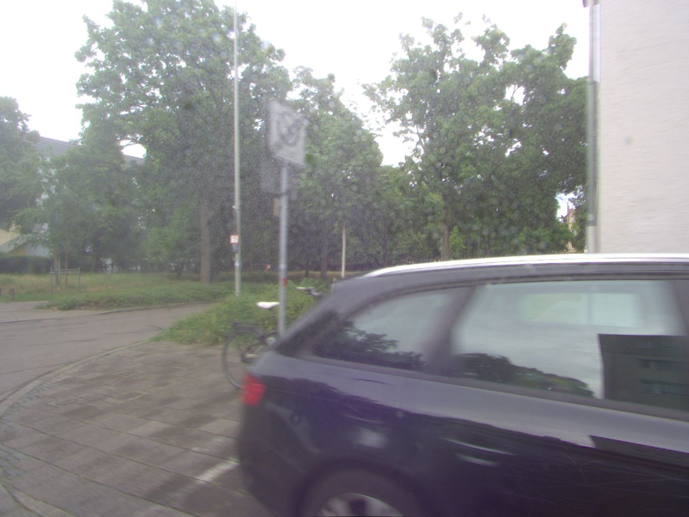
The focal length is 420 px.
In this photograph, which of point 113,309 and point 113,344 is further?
point 113,309

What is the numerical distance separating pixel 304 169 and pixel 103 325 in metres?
9.10

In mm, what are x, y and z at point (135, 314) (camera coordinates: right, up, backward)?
(-6876, -1789, -14193)

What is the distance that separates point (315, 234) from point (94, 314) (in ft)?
90.4

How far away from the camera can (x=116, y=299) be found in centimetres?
1681

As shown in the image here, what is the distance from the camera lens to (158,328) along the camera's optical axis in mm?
10941

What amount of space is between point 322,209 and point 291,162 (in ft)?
31.9

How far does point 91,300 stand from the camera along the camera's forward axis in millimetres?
16366

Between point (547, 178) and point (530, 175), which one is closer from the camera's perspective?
point (530, 175)

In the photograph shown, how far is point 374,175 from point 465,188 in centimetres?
764

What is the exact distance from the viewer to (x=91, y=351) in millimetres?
7970

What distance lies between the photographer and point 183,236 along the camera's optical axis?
89.9 ft

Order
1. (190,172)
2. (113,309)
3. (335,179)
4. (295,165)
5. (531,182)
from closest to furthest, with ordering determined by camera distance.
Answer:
(295,165), (335,179), (113,309), (531,182), (190,172)

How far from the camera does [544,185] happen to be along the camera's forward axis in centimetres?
1761

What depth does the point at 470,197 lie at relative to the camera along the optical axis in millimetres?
19508

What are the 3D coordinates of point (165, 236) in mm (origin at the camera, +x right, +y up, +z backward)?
(-12150, 1453, -29277)

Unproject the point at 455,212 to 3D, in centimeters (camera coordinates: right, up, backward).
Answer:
(639, 254, -2403)

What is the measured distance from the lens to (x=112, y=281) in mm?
25373

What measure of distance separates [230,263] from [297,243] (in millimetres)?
23675

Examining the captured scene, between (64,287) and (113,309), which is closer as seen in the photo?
(113,309)

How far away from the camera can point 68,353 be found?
7.80 meters

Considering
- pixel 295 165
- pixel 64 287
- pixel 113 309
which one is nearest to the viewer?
pixel 295 165

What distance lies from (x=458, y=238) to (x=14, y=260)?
184 ft
